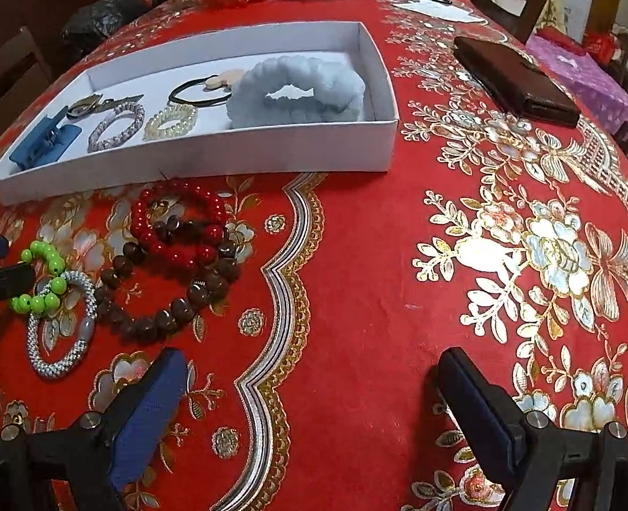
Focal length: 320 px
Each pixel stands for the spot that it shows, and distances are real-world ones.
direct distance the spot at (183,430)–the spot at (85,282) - 9.1 centimeters
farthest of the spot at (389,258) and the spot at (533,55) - the spot at (533,55)
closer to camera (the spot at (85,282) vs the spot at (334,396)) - the spot at (334,396)
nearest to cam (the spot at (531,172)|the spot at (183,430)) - the spot at (183,430)
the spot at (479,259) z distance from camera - 14.1 centimeters
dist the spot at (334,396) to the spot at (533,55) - 52.8 centimeters
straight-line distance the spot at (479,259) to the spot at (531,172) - 9.5 centimeters
